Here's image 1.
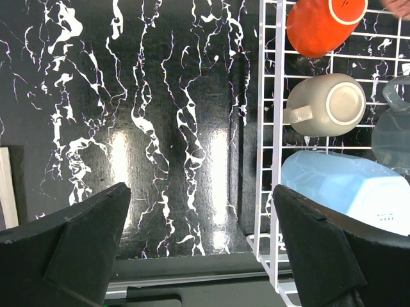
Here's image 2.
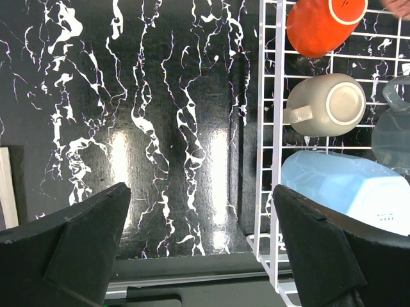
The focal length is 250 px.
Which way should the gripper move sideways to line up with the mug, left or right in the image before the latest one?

right

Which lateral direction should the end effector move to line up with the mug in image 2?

right

